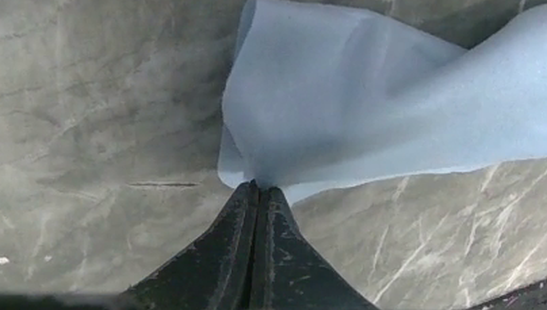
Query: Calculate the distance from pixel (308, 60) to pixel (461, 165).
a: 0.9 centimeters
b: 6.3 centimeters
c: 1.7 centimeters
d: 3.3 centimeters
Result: b
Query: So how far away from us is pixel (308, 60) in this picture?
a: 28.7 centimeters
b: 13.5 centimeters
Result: b
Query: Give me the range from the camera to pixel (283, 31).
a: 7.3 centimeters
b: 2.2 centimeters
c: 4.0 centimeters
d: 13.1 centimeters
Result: d
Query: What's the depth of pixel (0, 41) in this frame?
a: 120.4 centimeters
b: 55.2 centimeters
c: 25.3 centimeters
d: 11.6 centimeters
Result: d
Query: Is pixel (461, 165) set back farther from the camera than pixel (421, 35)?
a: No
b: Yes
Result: b
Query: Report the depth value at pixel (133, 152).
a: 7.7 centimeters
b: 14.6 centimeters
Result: b
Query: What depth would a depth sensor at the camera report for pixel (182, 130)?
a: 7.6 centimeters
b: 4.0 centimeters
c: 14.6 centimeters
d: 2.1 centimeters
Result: c
